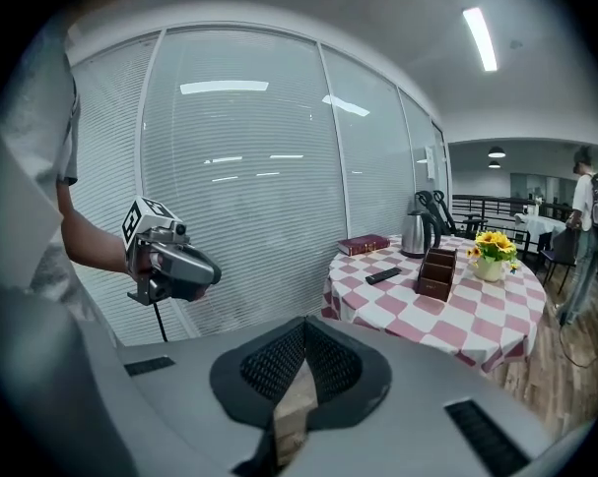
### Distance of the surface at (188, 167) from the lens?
0.556m

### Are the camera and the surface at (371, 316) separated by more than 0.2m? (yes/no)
yes

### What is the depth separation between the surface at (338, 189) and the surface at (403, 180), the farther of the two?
0.330m

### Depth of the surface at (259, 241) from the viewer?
0.745m

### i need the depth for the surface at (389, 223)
1.199m

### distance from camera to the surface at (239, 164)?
0.651m

